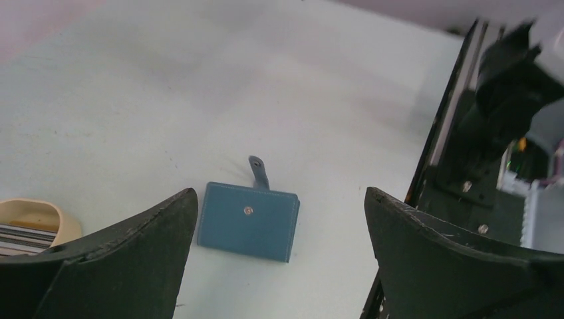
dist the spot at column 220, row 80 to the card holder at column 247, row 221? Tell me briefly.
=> Estimated: 27.2 centimetres.
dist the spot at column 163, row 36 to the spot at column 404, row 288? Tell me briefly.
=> Estimated: 59.6 centimetres.
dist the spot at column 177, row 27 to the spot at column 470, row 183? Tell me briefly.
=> Estimated: 57.3 centimetres.
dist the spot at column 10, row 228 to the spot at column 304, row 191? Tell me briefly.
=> Estimated: 32.9 centimetres.
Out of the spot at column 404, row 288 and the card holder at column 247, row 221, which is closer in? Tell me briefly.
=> The spot at column 404, row 288 is closest.
